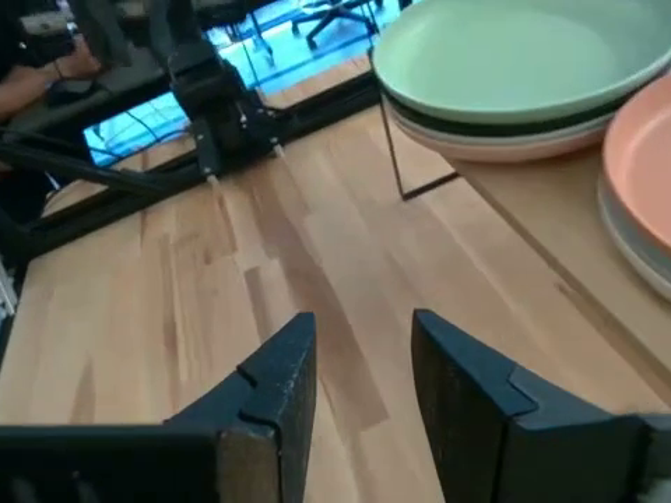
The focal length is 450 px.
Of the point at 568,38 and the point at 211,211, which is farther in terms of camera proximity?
the point at 211,211

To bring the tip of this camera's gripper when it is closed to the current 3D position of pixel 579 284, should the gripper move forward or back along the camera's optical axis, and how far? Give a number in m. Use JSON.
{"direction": "forward", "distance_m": 0.126}

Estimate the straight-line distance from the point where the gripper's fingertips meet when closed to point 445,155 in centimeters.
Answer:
22.9

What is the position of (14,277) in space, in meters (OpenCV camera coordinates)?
(-0.476, 0.038, 0.653)

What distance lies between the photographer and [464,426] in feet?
0.25

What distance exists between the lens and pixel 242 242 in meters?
0.56

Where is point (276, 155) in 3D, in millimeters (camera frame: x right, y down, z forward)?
(-89, -143, 676)

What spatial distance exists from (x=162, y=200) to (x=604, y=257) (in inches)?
23.79

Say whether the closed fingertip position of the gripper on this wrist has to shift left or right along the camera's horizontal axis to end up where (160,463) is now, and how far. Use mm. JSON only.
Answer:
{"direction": "left", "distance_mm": 21}

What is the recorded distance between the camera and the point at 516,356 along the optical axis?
37.0cm

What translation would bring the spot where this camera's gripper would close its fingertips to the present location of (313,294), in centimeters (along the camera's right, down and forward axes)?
(-3.0, 2.6, 36.5)

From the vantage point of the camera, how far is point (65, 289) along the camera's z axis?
0.60 metres

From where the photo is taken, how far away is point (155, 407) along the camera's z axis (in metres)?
0.43

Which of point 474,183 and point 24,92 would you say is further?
point 24,92

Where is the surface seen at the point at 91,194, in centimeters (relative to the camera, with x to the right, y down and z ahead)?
(-40.7, -9.4, 74.0)

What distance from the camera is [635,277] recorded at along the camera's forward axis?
226 mm

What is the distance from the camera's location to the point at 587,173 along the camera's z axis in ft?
0.92

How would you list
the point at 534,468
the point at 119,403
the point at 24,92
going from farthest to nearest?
1. the point at 24,92
2. the point at 119,403
3. the point at 534,468

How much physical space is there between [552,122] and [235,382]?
257 mm

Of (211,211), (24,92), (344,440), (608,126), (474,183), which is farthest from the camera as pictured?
(24,92)

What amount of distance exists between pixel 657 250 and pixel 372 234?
1.084 ft

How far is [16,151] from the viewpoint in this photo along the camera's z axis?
0.57 meters

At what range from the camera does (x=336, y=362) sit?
0.41 m

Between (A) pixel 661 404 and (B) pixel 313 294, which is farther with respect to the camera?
(B) pixel 313 294

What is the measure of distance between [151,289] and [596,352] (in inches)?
18.51

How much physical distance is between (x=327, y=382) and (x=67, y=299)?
0.39m
